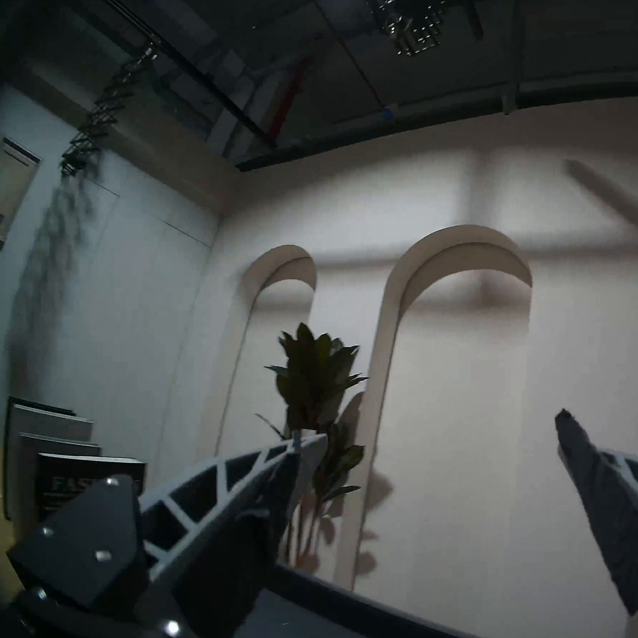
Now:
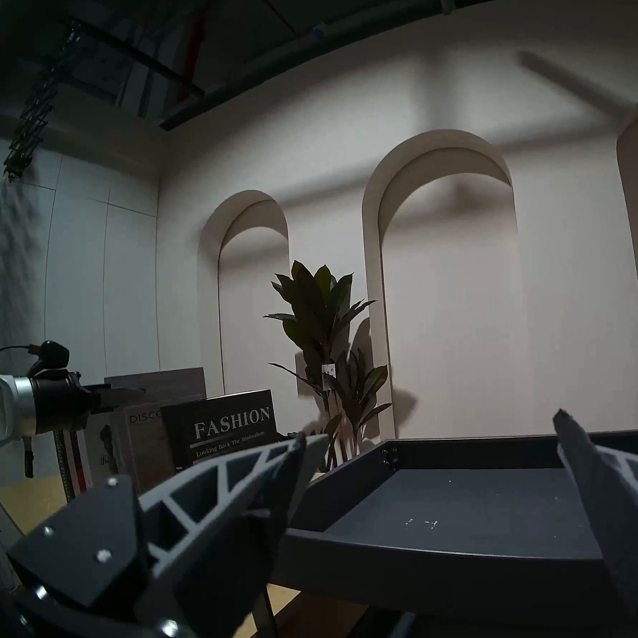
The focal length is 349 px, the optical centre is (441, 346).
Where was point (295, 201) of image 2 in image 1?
[329, 266]
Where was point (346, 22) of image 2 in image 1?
[415, 107]
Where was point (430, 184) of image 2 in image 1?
[458, 274]
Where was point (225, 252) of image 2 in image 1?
[262, 296]
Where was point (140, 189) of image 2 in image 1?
[201, 218]
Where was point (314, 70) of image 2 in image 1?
[377, 148]
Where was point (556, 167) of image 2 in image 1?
[580, 281]
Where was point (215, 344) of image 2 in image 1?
[226, 378]
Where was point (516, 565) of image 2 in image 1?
out of view
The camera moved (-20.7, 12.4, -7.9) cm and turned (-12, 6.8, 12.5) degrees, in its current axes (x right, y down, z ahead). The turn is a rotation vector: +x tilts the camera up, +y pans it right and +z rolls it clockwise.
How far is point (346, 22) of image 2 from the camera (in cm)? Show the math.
Match in image 1: (415, 107)
Lens distortion: too large to triangulate
Estimated depth ~ 185.2 cm
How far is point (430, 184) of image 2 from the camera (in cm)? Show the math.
Match in image 1: (458, 274)
Lens distortion: small
Without the rotation = (458, 274) rotated by (12, -6.8, -12.5) degrees = (391, 196)
Parallax in x = 391 - 430 = -39 px
Pixels from centre = 391 - 441 = -50 px
Depth = (focal length * move right - pixels from centre * move ahead) / parallax = (349 * (-20.7) - (-50) * (-7.9)) / (-39) = (-7224.3 - 395) / (-39) = -7619.3 / (-39) = 195.4 cm
